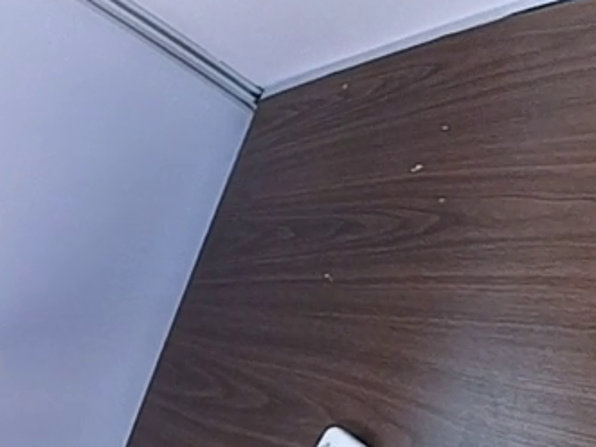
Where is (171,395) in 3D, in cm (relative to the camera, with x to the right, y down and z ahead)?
(-15.4, 21.2, 72.1)

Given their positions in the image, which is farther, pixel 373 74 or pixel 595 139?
pixel 373 74

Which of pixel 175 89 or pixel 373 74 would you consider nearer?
pixel 373 74

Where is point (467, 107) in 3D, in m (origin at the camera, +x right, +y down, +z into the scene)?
(0.166, -0.114, 0.577)

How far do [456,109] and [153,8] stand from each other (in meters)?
0.488

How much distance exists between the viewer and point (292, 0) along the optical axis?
74.2cm

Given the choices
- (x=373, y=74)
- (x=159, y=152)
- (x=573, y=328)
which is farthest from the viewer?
(x=159, y=152)

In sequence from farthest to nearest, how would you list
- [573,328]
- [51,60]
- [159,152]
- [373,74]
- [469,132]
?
1. [159,152]
2. [51,60]
3. [373,74]
4. [469,132]
5. [573,328]

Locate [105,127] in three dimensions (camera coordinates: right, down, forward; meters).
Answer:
(-0.269, -0.138, 0.825)

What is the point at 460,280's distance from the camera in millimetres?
491

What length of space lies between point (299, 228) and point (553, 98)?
31.7 cm

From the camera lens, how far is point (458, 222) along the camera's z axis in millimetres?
520

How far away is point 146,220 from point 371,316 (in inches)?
16.82

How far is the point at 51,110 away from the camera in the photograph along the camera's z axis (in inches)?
30.54

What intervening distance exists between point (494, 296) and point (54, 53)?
65.7 centimetres

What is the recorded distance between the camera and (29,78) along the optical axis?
2.489 ft

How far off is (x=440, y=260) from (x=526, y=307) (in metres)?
0.102

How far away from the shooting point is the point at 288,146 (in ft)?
2.613

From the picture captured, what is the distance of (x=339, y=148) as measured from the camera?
0.710m

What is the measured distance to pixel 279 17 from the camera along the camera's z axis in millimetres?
778

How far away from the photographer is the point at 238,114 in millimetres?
973

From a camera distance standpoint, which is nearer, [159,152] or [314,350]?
[314,350]

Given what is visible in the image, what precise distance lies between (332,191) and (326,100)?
15.8cm
